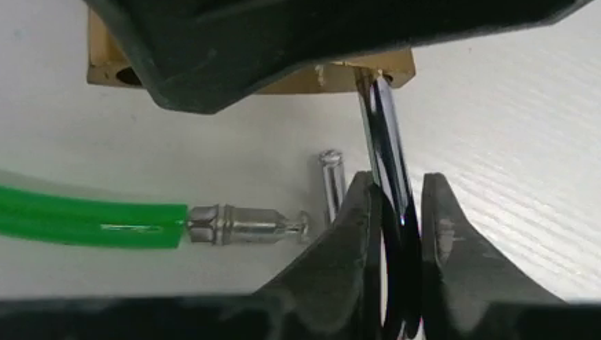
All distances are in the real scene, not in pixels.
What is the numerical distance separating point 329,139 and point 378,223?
0.07 meters

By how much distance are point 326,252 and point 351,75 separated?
47mm

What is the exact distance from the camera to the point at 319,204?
179 mm

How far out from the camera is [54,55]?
7.13 inches

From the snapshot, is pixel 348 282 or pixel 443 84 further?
pixel 443 84

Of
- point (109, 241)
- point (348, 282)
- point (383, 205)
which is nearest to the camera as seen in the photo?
point (348, 282)

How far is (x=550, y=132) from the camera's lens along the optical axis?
0.19 meters

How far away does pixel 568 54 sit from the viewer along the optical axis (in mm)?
190

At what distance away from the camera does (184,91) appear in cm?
10.6

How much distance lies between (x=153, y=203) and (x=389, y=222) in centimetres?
8.2

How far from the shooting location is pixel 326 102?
18.3cm

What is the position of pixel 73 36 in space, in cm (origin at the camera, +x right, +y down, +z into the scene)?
(-6.4, -3.9, 18.2)

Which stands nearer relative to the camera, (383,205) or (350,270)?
(350,270)

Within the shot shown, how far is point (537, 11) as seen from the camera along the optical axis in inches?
2.72

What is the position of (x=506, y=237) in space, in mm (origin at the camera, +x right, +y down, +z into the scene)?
(65, 22, 181)

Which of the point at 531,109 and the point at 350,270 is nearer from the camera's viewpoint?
the point at 350,270

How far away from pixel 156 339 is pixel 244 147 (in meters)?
0.14

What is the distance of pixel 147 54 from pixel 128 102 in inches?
3.67

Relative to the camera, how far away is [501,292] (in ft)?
0.25

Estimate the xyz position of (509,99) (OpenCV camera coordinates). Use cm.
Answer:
(6.9, -2.3, 18.7)

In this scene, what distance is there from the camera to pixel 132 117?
180 mm

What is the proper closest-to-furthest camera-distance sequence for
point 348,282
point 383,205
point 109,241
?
point 348,282 → point 383,205 → point 109,241

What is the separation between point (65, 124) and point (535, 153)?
0.14 m
